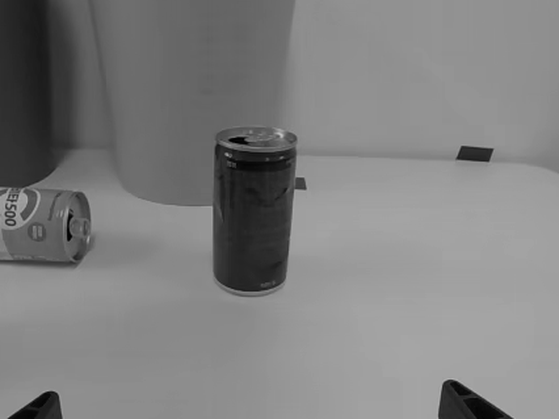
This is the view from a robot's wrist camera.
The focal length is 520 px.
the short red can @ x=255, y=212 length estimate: 11.3 cm
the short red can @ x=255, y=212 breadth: 5.3 cm
